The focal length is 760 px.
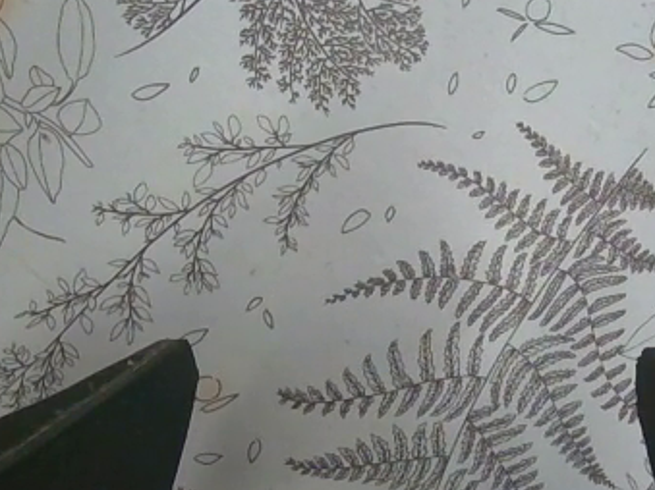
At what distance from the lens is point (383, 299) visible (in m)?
0.20

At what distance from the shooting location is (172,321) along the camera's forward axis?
0.20 metres

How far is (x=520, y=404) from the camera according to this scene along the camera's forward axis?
208 millimetres

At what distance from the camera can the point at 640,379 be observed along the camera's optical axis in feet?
0.46

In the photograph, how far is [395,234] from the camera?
200 millimetres

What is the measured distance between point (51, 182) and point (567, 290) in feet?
0.45

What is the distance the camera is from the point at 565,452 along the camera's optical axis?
0.693ft

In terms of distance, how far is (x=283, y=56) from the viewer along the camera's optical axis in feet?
0.63

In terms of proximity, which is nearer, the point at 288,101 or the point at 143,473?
the point at 143,473

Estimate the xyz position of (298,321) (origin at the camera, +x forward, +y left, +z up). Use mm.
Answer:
(201, 7, -20)

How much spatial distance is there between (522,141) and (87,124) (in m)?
0.11

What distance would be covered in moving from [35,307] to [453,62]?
0.12 metres

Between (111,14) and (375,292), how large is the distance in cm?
9.4

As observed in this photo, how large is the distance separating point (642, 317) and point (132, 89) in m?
0.15

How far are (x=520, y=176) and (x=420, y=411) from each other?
7.0cm

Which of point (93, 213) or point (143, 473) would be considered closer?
point (143, 473)

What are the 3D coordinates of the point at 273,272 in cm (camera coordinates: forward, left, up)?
(19.9, 1.3, -0.7)

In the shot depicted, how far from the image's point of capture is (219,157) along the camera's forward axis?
7.66 inches

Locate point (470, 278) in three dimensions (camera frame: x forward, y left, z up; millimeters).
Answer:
(203, -39, -9)

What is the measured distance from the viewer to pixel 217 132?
194mm
